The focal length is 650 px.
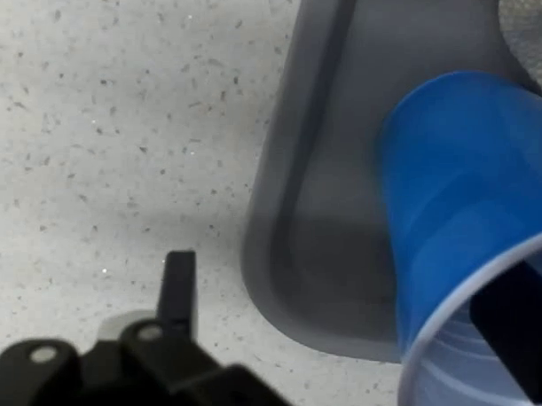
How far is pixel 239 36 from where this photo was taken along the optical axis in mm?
225

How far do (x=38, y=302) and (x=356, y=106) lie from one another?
16.0 centimetres

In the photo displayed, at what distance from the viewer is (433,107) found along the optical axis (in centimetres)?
21.9

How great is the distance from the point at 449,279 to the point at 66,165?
0.16m

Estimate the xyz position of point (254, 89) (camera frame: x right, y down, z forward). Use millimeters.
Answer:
(-6, -41, 236)

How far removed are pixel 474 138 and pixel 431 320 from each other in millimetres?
68

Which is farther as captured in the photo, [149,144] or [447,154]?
[149,144]

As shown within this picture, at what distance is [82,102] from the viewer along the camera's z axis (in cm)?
23.4

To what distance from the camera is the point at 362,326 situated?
0.973ft

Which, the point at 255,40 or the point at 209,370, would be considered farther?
the point at 255,40

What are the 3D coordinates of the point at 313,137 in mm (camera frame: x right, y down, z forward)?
(15, -24, 246)

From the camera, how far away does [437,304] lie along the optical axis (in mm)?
139

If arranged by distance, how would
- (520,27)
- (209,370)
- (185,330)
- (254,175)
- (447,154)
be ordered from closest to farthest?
(209,370) < (185,330) < (447,154) < (520,27) < (254,175)

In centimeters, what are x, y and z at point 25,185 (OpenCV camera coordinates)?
(-9.7, -0.7, 25.0)

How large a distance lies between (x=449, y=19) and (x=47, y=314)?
0.20m

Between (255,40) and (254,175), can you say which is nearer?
(255,40)

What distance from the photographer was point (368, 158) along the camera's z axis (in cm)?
25.4

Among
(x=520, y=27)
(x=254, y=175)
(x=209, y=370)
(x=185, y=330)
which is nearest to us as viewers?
(x=209, y=370)

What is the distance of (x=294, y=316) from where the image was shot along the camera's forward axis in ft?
0.95

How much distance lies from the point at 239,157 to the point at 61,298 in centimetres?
10.4

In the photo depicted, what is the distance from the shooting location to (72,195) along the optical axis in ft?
0.83

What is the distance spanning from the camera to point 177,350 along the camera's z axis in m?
0.11

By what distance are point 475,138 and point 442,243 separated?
0.04 m
